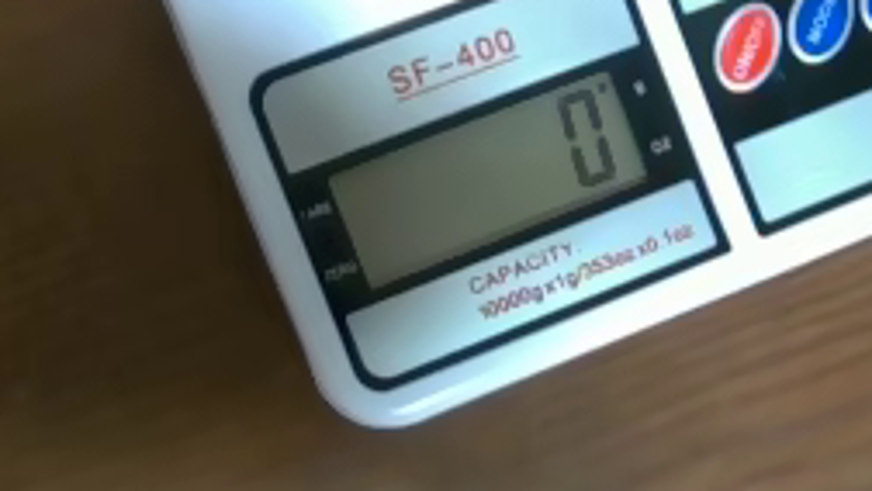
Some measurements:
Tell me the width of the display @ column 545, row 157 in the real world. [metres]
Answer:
Close to 0.019 m.
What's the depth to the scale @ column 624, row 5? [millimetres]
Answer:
190 mm, roughly.
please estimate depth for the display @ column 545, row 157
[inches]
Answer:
Maybe 7.4 in.
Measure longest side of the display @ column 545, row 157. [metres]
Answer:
I'd guess 0.051 m.
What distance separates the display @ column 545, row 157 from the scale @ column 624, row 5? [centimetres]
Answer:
Just about 2.9 cm.
